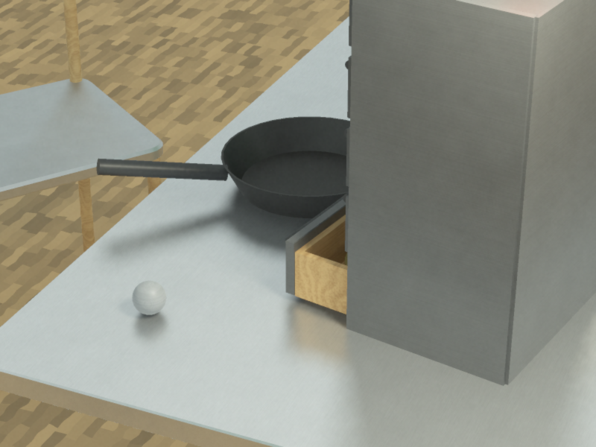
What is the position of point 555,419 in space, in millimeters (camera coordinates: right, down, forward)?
(270, 205, 1565)

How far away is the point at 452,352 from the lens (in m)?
1.638

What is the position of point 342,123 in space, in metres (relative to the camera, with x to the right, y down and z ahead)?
(0.062, -0.141, 2.097)

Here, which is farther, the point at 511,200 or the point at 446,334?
the point at 446,334

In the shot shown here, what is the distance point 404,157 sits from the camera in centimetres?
156.4

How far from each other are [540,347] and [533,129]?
0.308 metres

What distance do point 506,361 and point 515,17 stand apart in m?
0.392

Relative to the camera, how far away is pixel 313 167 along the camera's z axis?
2059 mm

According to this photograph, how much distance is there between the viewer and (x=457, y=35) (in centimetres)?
146.4

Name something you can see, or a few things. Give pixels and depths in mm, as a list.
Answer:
- pan (268, 165): 2065 mm

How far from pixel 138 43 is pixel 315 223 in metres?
3.031

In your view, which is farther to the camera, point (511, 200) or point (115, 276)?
point (115, 276)

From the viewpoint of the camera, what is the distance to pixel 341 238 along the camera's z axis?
180.2cm

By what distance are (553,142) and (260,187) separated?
1.880 feet

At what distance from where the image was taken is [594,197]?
1.686m

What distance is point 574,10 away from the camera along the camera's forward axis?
4.857ft

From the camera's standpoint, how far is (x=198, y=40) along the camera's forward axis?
15.480ft

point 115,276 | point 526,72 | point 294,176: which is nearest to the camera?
point 526,72
